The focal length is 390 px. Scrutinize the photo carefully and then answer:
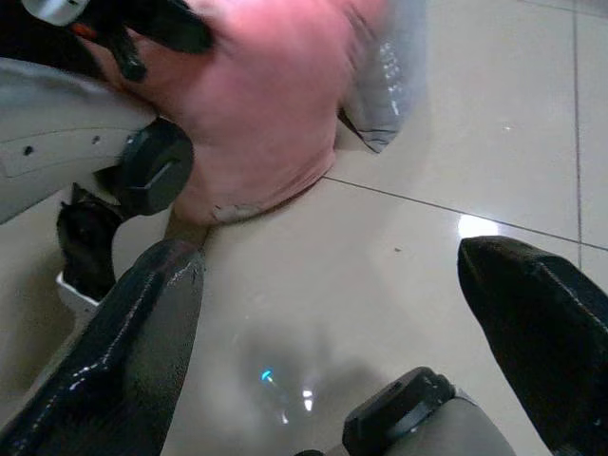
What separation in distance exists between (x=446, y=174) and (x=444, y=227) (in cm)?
9.3

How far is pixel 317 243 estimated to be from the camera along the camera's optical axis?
0.570m

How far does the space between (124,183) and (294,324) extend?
0.307m

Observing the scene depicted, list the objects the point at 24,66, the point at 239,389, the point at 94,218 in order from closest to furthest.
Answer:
1. the point at 24,66
2. the point at 94,218
3. the point at 239,389

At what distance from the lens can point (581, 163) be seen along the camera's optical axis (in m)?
0.624

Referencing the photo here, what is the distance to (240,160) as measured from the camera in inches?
16.95

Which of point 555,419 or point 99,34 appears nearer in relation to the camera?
point 555,419

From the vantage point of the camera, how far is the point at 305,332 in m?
0.518

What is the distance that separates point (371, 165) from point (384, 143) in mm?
47

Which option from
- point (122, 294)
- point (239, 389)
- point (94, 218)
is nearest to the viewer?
point (122, 294)

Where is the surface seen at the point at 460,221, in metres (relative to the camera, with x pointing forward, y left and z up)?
(0.586, -0.238, 0.004)

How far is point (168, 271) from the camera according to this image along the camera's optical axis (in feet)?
0.253

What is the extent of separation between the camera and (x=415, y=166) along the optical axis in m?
0.621

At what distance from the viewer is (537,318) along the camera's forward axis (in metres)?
0.072

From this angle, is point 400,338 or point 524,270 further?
point 400,338

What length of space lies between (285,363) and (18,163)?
38.6cm

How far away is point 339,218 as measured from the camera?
587 mm

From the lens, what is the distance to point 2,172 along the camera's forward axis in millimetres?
208

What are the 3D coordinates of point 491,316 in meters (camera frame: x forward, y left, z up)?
(0.089, -0.043, -0.021)

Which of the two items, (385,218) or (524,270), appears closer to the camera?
(524,270)

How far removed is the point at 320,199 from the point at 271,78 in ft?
0.868

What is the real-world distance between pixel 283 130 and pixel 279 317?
252 millimetres

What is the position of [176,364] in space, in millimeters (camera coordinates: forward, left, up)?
(84, 28, -31)
